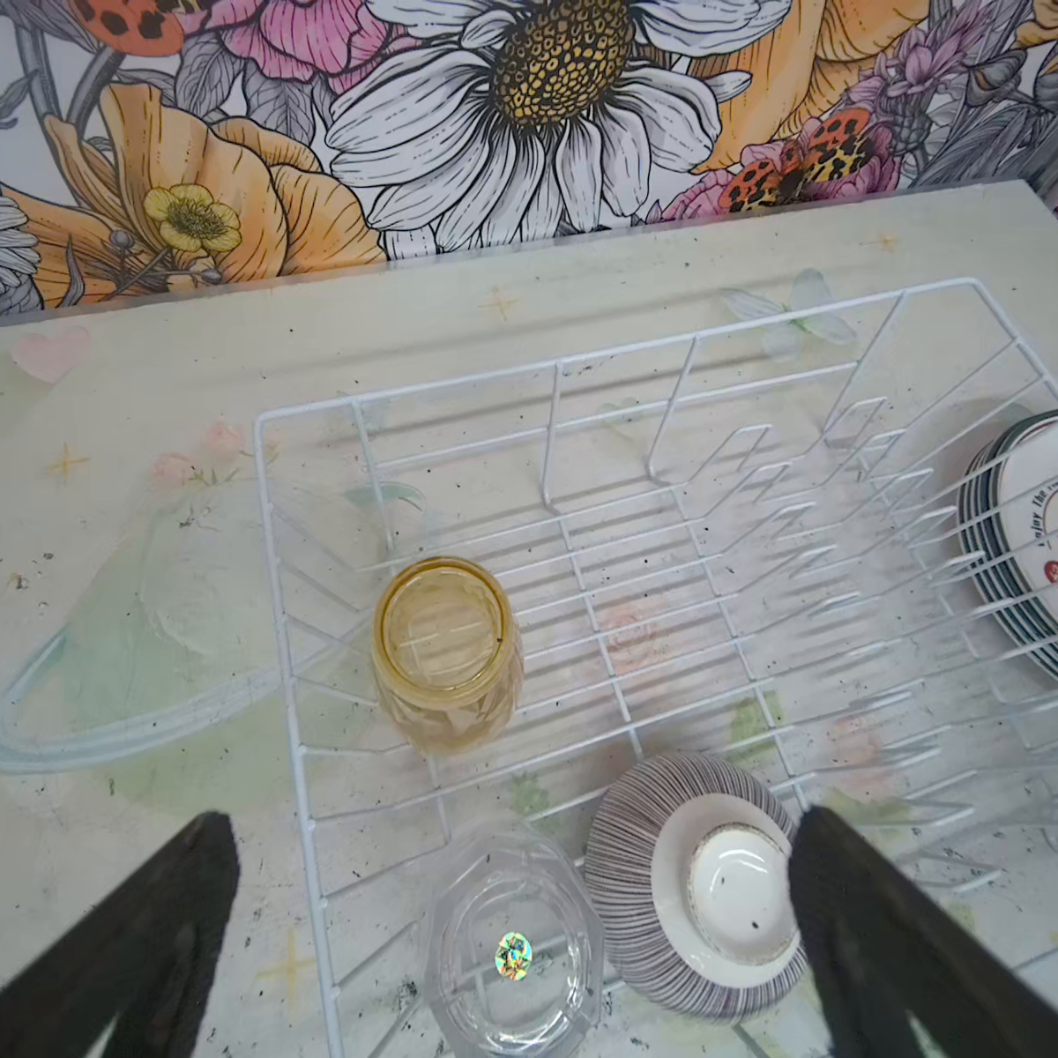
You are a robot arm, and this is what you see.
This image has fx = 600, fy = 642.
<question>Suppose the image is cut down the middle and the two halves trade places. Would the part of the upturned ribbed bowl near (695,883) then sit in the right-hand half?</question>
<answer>No</answer>
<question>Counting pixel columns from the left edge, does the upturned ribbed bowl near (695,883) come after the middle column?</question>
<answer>Yes</answer>
